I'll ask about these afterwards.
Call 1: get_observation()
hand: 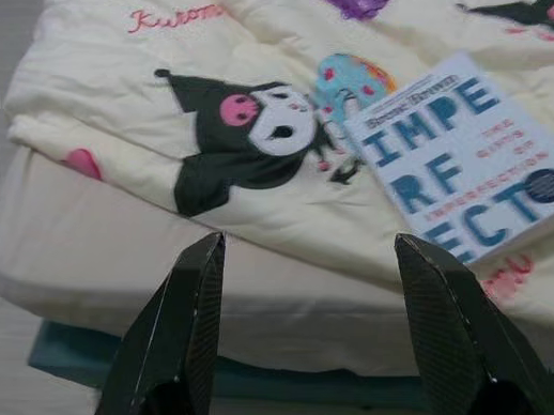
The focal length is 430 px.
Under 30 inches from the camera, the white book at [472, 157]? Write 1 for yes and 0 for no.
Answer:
1
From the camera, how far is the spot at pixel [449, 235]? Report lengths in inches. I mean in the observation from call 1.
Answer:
around 14.5 inches
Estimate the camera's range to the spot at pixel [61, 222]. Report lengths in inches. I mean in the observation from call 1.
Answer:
around 18.8 inches
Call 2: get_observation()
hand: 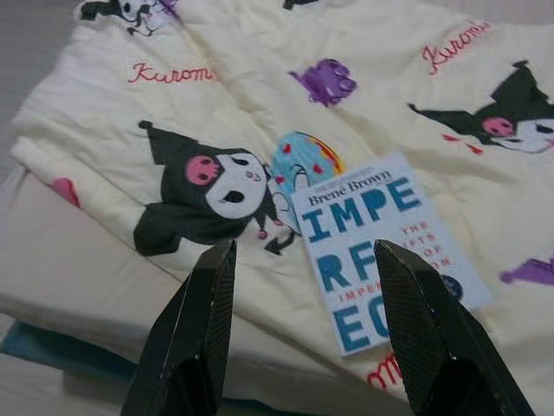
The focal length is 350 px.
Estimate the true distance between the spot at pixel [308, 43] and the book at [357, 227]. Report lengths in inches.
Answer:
around 13.1 inches
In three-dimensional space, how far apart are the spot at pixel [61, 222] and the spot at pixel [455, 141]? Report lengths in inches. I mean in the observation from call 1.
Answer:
around 16.3 inches
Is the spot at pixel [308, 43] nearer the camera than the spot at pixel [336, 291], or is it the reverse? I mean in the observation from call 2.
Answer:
the spot at pixel [336, 291]
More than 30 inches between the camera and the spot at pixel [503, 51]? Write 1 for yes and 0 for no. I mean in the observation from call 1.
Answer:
0
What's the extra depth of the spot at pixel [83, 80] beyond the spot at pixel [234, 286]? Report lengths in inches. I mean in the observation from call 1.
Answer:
around 3.3 inches
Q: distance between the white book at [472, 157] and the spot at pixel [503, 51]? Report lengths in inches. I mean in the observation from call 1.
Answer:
around 6.2 inches
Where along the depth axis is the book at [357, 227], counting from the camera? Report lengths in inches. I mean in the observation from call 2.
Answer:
around 15.3 inches
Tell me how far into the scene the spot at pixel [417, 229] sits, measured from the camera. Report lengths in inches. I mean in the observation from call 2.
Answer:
around 14.6 inches
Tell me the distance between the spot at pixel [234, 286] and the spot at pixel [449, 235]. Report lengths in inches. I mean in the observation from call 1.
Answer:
around 7.8 inches
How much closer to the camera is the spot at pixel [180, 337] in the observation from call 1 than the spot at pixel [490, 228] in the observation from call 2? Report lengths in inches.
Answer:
11.9 inches
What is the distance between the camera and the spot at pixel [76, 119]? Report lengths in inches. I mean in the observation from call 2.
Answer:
around 18.8 inches
